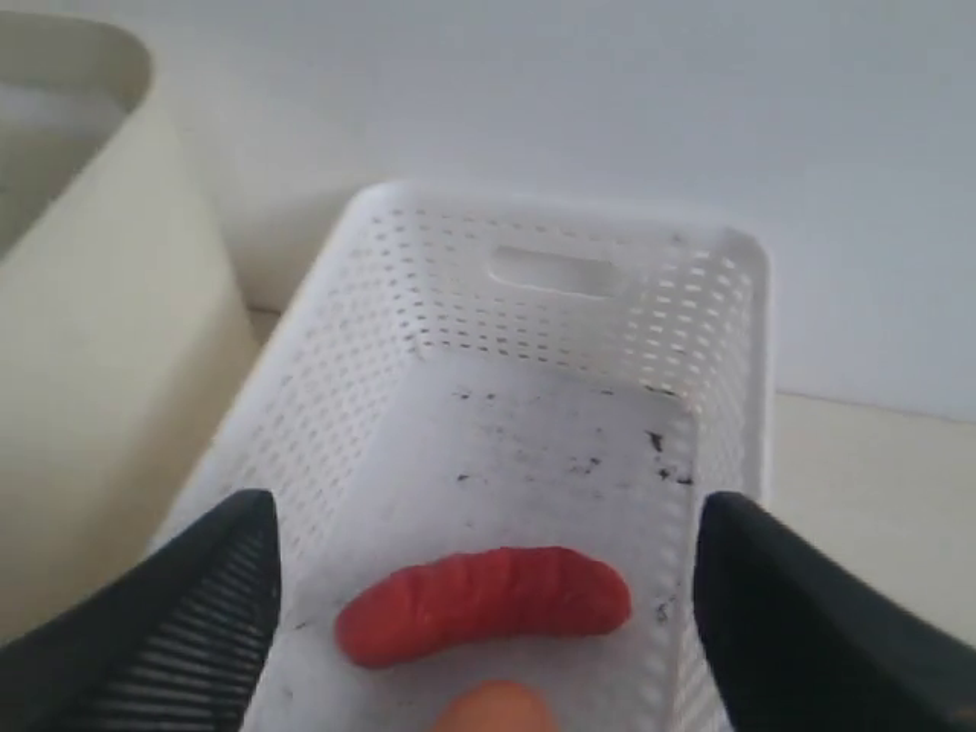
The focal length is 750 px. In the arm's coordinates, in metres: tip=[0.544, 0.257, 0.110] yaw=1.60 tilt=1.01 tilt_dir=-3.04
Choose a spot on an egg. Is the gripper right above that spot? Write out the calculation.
Egg: pixel (496, 705)
Where the gripper would land: (525, 714)
Gap right in the image ~ -0.009 m
Gap up in the image ~ 0.002 m
Image right, in the arm's axes = (cos(yaw), sin(yaw)) = (cos(1.60), sin(1.60)) = (-0.029, 1.000)
Image up, in the arm's axes = (-sin(yaw), cos(yaw)) = (-1.000, -0.029)
Move = gap right * image right + gap up * image up = -0.009 * (-0.029, 1.000) + 0.002 * (-1.000, -0.029) = (-0.002, -0.009) m
Goal = tip + move = (0.544, 0.257) + (-0.002, -0.009) = (0.542, 0.248) m
Length of the move = sqrt((-0.002)**2 + (-0.009)**2) = 0.009 m
Lined up (within 0.02 m)? 0.009 < 0.02, so yes
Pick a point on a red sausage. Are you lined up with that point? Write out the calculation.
Red sausage: pixel (546, 590)
Where the gripper would land: (525, 714)
Gap right in the image ~ 0.008 m
Gap up in the image ~ 0.034 m
Image right, in the arm's axes = (cos(yaw), sin(yaw)) = (cos(1.60), sin(1.60)) = (-0.029, 1.000)
Image up, in the arm's axes = (-sin(yaw), cos(yaw)) = (-1.000, -0.029)
Move = gap right * image right + gap up * image up = 0.008 * (-0.029, 1.000) + 0.034 * (-1.000, -0.029) = (-0.034, 0.007) m
Goal = tip + move = (0.544, 0.257) + (-0.034, 0.007) = (0.510, 0.264) m
Length of the move = sqrt((-0.034)**2 + 0.007**2) = 0.035 m
Lined up (within 0.02 m)? 0.035 >= 0.02, so no
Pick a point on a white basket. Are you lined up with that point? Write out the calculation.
White basket: pixel (476, 377)
Where the gripper would land: (525, 714)
Gap right in the image ~ -0.018 m
Gap up in the image ~ 0.135 m
Image right, in the arm's axes = (cos(yaw), sin(yaw)) = (cos(1.60), sin(1.60)) = (-0.029, 1.000)
Image up, in the arm's axes = (-sin(yaw), cos(yaw)) = (-1.000, -0.029)
Move = gap right * image right + gap up * image up = -0.018 * (-0.029, 1.000) + 0.135 * (-1.000, -0.029) = (-0.134, -0.022) m
Goal = tip + move = (0.544, 0.257) + (-0.134, -0.022) = (0.410, 0.235) m
Length of the move = sqrt((-0.134)**2 + (-0.022)**2) = 0.136 m
Lined up (within 0.02 m)? 0.136 >= 0.02, so no
